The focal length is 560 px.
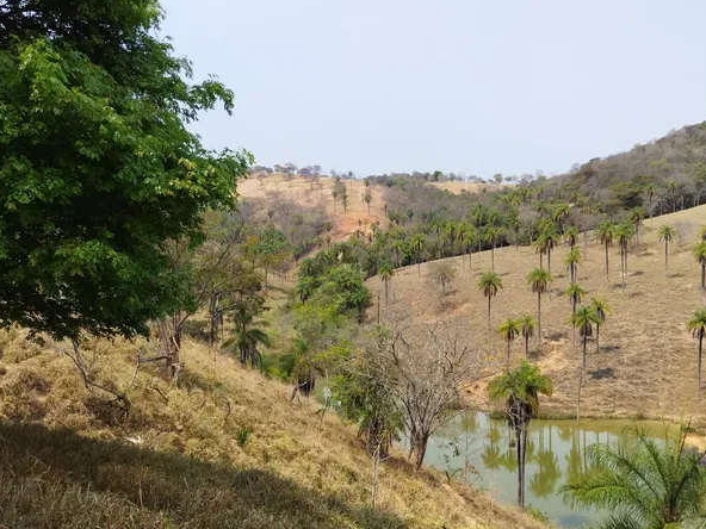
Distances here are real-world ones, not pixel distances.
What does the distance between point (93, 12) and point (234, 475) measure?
6.45 metres

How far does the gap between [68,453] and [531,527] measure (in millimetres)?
14351

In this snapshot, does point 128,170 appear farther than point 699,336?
No

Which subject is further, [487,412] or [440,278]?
[440,278]

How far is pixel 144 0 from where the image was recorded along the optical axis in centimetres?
681

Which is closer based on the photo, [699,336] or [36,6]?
[36,6]

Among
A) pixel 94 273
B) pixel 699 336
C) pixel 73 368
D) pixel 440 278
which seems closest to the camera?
pixel 94 273

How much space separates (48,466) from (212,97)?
15.3ft

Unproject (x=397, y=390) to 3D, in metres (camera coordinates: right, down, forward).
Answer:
(1.81, 5.10, 22.35)

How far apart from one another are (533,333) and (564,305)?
770 cm

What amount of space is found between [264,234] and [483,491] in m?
15.0

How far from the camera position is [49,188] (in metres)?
4.93

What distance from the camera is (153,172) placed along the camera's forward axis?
17.2 feet

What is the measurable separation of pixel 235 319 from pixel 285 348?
22.3ft

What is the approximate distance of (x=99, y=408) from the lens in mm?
12315

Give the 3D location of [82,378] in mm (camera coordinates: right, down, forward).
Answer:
(-6219, 2642, 12913)

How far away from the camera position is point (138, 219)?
571cm

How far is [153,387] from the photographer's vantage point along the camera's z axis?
1503 centimetres

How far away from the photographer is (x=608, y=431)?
41040mm

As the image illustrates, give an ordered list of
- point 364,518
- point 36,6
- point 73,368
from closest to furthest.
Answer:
1. point 36,6
2. point 364,518
3. point 73,368

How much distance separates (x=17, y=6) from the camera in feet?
20.9

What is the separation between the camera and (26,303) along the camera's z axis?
6619 millimetres

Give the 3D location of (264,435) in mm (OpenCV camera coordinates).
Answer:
(-2513, 4864, 15685)
